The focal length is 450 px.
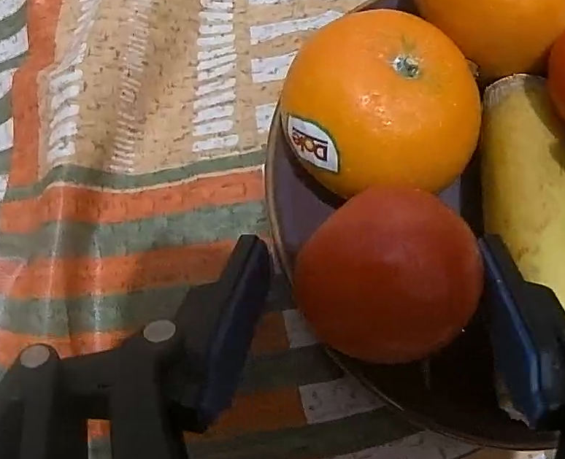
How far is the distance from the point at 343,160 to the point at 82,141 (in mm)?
90

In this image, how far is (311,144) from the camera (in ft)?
0.398

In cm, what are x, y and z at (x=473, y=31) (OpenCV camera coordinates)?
(6.1, -6.3, 12.5)

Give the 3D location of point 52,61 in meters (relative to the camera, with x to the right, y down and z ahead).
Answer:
(-0.096, -0.060, 0.156)

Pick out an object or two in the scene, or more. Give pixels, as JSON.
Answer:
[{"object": "plate", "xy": [292, 237]}]

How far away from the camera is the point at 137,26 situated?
15.8 cm

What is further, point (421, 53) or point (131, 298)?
point (131, 298)

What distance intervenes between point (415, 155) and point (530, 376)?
6.9 centimetres

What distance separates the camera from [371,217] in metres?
0.096

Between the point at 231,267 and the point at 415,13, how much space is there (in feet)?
0.391

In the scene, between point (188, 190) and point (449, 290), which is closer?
point (449, 290)

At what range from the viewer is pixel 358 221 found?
97mm

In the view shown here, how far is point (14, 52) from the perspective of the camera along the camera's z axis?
16.7cm

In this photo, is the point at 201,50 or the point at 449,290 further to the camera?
the point at 201,50

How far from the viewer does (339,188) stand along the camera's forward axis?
12.9 centimetres

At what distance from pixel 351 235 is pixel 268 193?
2.00 inches

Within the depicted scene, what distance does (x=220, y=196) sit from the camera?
0.491 feet

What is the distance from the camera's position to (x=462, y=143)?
0.401 feet
